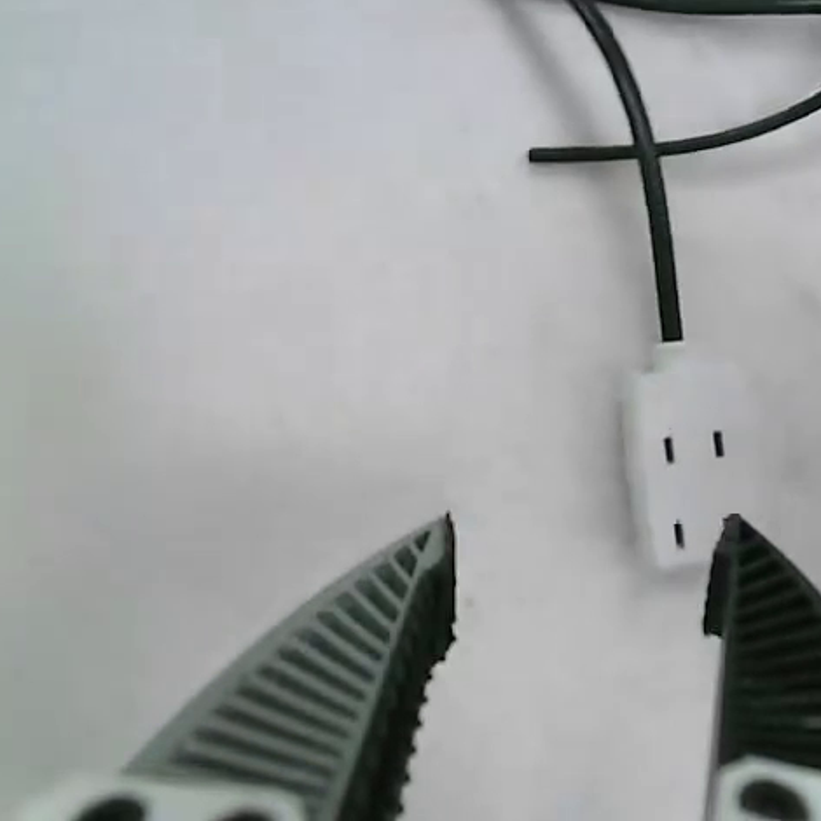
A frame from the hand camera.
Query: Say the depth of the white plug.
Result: 0.208 meters
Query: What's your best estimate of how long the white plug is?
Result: 0.058 meters
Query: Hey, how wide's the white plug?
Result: 0.033 meters
